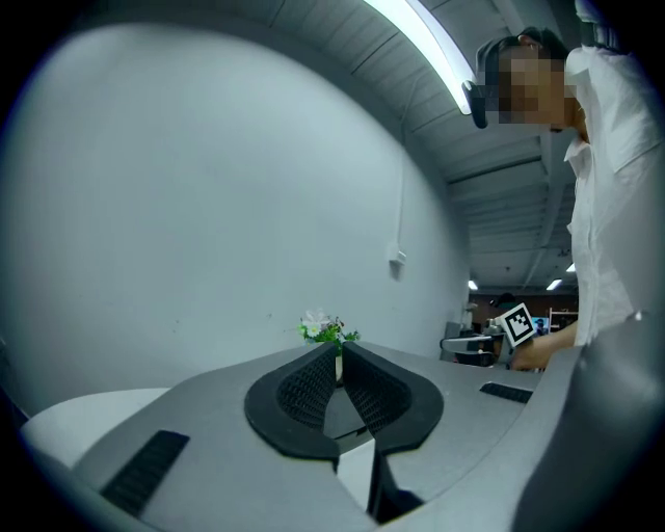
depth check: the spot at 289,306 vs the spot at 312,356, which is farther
The spot at 289,306.

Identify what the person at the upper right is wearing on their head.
a dark cap

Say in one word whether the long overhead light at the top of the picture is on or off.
on

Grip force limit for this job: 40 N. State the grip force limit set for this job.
40 N

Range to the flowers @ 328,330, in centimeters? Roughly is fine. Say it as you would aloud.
Thirty-eight centimetres.

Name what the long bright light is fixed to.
the ceiling

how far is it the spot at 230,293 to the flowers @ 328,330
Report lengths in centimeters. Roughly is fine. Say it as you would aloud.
Twenty-eight centimetres.

